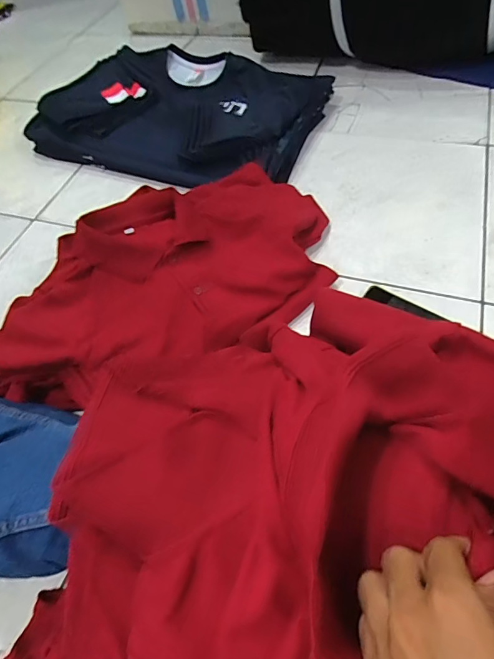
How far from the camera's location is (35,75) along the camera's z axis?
1.346m

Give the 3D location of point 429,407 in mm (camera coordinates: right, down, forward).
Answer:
(132, 57, 292)

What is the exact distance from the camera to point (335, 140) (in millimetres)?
857

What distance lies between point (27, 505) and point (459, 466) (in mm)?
340

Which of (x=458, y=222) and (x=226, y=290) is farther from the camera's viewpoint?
(x=458, y=222)

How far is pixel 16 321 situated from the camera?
0.533m

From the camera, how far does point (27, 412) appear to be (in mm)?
473

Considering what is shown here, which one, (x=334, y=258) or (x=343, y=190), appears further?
(x=343, y=190)

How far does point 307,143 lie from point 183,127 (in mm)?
254

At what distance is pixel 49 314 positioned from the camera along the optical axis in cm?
52.9

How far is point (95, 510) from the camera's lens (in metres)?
0.261

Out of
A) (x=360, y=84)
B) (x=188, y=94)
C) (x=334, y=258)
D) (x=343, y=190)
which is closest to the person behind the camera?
(x=334, y=258)

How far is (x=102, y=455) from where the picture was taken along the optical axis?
27.3cm

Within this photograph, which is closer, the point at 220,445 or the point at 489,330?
the point at 220,445

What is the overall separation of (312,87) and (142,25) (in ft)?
2.025

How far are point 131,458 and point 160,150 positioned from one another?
69.1 centimetres

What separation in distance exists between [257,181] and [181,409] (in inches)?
19.15

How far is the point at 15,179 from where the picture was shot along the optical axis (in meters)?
0.832

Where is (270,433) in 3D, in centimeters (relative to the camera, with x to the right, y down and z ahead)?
(1.6, 7.2, 27.8)

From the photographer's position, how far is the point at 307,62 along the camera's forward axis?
977 mm

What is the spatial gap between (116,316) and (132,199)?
0.597 feet

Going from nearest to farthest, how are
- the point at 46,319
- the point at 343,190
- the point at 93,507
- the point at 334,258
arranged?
1. the point at 93,507
2. the point at 46,319
3. the point at 334,258
4. the point at 343,190

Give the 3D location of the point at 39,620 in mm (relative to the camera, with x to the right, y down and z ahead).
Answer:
(-205, 287, 398)
